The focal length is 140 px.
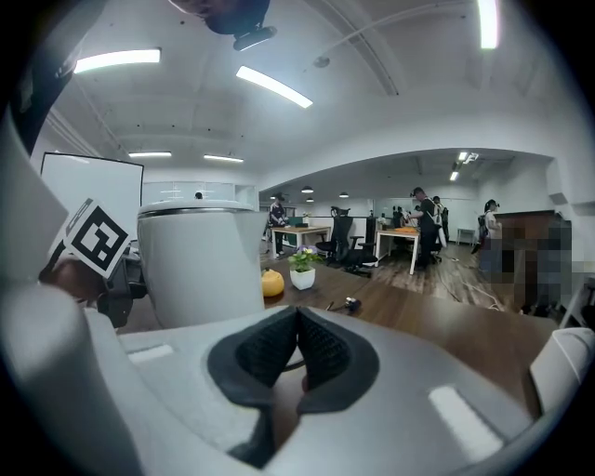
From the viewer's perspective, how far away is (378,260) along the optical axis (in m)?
3.05

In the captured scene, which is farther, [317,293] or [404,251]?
[404,251]

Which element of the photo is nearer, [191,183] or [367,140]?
[367,140]

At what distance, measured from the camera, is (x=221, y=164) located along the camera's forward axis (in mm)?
4670

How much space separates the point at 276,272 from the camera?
1.469ft

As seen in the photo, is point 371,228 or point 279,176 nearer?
point 371,228

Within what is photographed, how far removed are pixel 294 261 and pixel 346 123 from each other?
3.65 m

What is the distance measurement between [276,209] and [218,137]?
3230 mm

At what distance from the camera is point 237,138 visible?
13.005 feet

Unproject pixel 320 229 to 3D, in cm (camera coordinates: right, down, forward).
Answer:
(47.3, -20.6, 302.5)

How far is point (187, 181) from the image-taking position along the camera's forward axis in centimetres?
406.4

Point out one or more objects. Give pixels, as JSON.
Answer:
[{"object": "kettle", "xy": [201, 264]}]

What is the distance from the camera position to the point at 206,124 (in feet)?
9.43

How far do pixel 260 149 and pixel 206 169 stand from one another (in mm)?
2192

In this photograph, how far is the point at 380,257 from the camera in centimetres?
307.1

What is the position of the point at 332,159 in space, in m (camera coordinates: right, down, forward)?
(0.810, -1.895, 3.063)

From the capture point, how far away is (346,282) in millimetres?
524

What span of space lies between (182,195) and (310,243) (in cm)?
477.7
